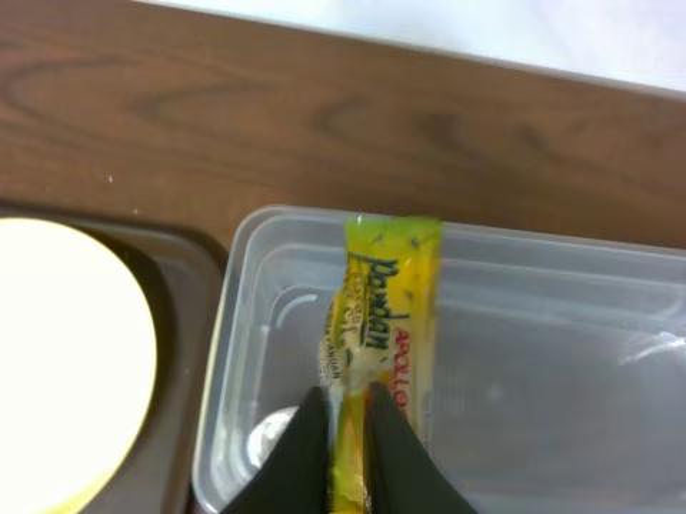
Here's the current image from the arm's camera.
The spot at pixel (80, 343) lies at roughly 27.6 cm from the camera.
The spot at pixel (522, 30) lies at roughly 36.4 cm from the camera.
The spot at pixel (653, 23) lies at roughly 34.3 cm from the camera.
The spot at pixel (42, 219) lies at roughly 30.6 cm from the camera.
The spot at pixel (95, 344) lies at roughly 27.6 cm from the camera.
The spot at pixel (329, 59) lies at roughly 38.1 cm from the camera.
